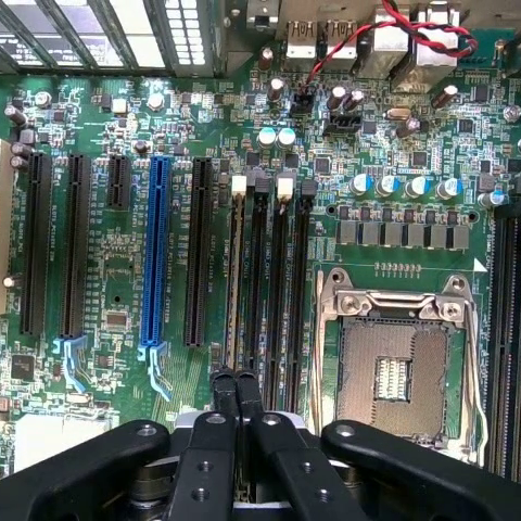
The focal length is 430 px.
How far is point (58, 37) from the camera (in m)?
0.182
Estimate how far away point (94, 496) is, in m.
0.088
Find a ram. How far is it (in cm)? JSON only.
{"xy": [237, 281], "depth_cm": 20.3}
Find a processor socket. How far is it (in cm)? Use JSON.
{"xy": [394, 375], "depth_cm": 20.1}
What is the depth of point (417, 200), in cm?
20.2
